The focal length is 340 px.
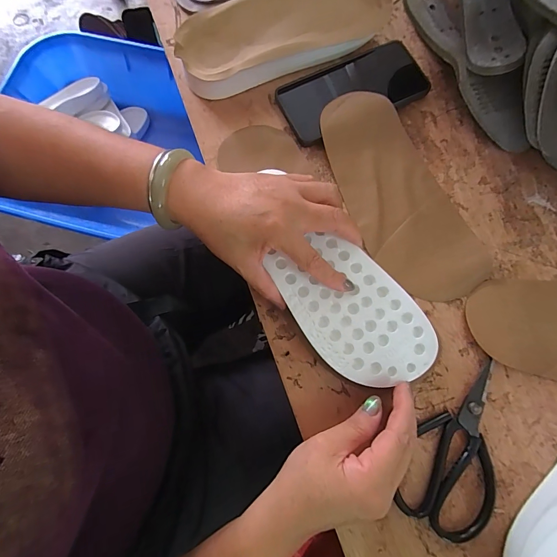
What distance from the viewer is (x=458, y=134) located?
38.2cm

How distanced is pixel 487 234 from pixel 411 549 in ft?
0.998

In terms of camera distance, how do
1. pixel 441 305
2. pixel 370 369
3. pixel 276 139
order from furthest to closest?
pixel 276 139
pixel 441 305
pixel 370 369

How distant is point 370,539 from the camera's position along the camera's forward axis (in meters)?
0.288

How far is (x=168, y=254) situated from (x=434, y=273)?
1.124ft

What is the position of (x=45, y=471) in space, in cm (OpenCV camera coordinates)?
(-12.1, 10.0, 17.5)

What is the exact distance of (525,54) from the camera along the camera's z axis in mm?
329

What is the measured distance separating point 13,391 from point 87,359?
2.13 inches

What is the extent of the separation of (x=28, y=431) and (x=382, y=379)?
9.89 inches

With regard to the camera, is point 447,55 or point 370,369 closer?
point 370,369

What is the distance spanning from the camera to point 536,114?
33.1 centimetres

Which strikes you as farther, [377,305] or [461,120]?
[461,120]

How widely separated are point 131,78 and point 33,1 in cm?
83.9

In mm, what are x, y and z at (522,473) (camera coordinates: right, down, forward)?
(219, 175, 303)

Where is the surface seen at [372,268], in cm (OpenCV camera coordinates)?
(8.5, -0.9, 30.6)

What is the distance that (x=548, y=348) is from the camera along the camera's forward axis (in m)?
0.327

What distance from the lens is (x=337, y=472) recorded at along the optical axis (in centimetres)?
24.0

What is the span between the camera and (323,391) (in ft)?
1.033

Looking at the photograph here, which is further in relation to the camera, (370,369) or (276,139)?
(276,139)

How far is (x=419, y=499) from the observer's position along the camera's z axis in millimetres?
294

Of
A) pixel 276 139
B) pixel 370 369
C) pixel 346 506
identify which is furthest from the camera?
pixel 276 139

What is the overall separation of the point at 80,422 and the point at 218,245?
0.511 ft

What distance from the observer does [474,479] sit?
300mm
